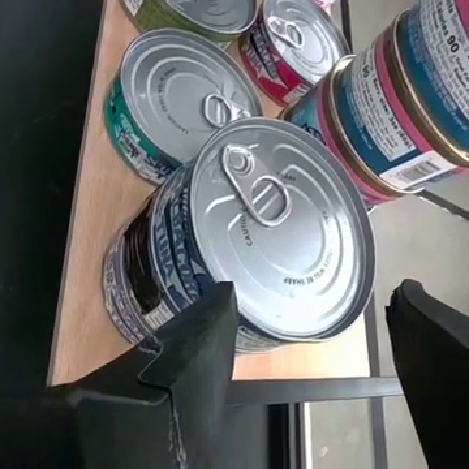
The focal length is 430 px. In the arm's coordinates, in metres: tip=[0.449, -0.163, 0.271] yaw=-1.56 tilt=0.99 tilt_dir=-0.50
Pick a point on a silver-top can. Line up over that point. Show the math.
Silver-top can: at (278, 210)
Where the gripper would land: (255, 325)
Gap right in the image ≈ 0.009 m
Gap up in the image ≈ 0.045 m
Image right, in the arm's axes = (cos(yaw), sin(yaw)) = (cos(-1.56), sin(-1.56)) = (0.011, -1.000)
Image up, in the arm's axes = (-sin(yaw), cos(yaw)) = (1.000, 0.011)
Move = gap right * image right + gap up * image up = 0.009 * (0.011, -1.000) + 0.045 * (1.000, 0.011) = (0.045, -0.009) m
New position = tip + move = (0.449, -0.163) + (0.045, -0.009) = (0.494, -0.172) m
Distance to move = sqrt(0.045^2 + (-0.009)^2) = 0.046 m
Lined up already (within 0.02 m)? 0.046 >= 0.02, so no
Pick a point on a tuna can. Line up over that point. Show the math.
Tuna can: at (183, 91)
Where the gripper would land: (255, 325)
Gap right in the image ≈ -0.013 m
Gap up in the image ≈ 0.135 m
Image right, in the arm's axes = (cos(yaw), sin(yaw)) = (cos(-1.56), sin(-1.56)) = (0.011, -1.000)
Image up, in the arm's axes = (-sin(yaw), cos(yaw)) = (1.000, 0.011)
Move = gap right * image right + gap up * image up = -0.013 * (0.011, -1.000) + 0.135 * (1.000, 0.011) = (0.135, 0.014) m
New position = tip + move = (0.449, -0.163) + (0.135, 0.014) = (0.584, -0.149) m
Distance to move = sqrt(0.135^2 + 0.014^2) = 0.136 m
Lined up already (within 0.02 m)? 0.136 >= 0.02, so no
